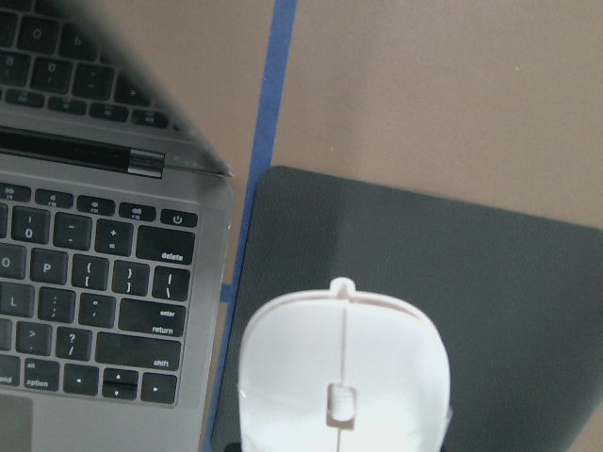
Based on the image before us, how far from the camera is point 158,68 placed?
0.20 metres

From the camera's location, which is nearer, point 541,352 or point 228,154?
point 228,154

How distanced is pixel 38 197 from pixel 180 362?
0.341 ft

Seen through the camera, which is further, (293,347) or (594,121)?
(594,121)

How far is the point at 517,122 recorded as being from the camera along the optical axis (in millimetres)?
208

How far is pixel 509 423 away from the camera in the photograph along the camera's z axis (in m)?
0.24

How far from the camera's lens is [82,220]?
20.4 centimetres

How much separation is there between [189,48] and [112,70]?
0.04 m

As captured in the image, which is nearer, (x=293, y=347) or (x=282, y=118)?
(x=293, y=347)

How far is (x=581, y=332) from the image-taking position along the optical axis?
233mm

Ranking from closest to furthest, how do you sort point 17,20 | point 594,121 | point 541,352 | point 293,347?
point 293,347 → point 17,20 → point 594,121 → point 541,352

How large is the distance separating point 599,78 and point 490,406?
0.18 m

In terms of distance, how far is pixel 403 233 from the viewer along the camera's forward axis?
0.712 ft

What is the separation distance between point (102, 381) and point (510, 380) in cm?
21.5

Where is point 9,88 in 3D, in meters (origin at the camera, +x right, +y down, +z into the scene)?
(-0.130, -0.062, 0.194)

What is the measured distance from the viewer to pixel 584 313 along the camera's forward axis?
23.1cm

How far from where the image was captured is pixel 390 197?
0.21 m

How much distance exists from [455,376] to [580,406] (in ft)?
0.25

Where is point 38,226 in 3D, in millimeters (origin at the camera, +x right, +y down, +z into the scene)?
(-123, -1, 203)

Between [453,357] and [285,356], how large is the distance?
12.9 cm

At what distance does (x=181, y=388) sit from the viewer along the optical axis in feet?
0.73

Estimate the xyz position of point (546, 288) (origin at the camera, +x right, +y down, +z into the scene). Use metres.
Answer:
(0.128, 0.032, 0.227)

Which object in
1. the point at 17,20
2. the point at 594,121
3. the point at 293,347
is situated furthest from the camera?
the point at 594,121
